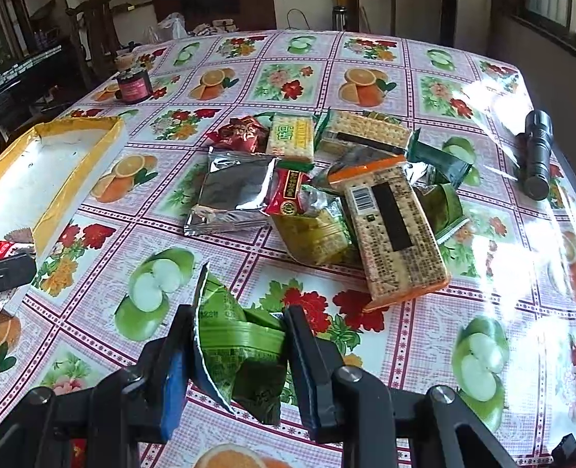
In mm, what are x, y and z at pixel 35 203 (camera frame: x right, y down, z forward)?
(-305, -38, 298)

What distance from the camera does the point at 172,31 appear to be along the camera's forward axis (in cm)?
189.4

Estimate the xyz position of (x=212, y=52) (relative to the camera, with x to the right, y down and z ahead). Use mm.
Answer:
(-134, -349, 526)

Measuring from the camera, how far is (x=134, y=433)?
0.189 feet

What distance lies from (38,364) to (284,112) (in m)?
0.394

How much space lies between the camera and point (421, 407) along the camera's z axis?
72 mm

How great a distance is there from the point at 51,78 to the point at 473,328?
6.993 feet

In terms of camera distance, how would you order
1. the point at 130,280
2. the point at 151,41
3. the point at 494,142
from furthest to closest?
the point at 151,41 > the point at 494,142 > the point at 130,280

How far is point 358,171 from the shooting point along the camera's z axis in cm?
25.8

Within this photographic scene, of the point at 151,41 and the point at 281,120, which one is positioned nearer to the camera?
the point at 281,120

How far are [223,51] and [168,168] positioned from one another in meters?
0.330

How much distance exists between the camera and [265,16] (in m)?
2.025

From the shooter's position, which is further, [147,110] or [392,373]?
[147,110]

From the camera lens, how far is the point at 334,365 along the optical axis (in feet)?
0.283

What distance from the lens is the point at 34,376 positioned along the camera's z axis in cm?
16.3

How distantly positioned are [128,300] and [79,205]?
14.6cm

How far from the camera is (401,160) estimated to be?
253mm

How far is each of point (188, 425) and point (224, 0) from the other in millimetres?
2657

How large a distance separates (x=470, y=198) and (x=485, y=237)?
0.168ft

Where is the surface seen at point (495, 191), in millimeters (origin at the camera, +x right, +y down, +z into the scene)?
(226, -44, 288)

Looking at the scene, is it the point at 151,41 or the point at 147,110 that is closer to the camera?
the point at 147,110

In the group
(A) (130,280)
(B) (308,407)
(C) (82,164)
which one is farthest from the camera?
(C) (82,164)

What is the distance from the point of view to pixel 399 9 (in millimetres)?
1632
